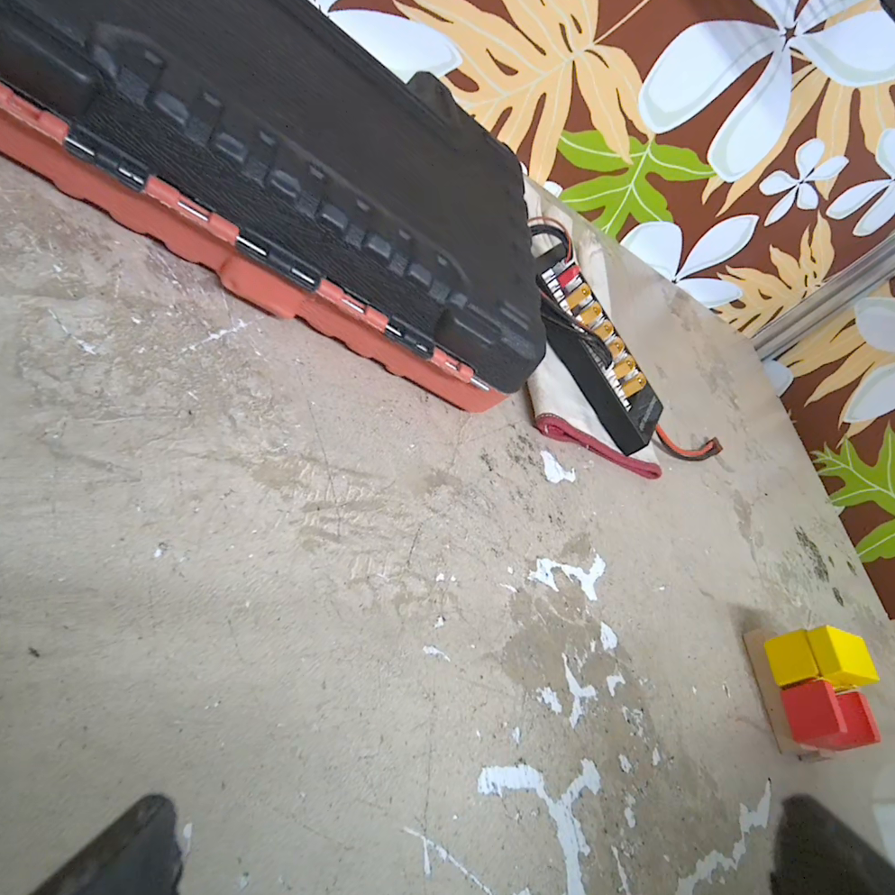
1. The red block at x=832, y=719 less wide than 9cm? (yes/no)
Yes.
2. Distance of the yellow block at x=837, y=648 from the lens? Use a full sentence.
The z-distance from the camera to the yellow block at x=837, y=648 is 38.0cm.
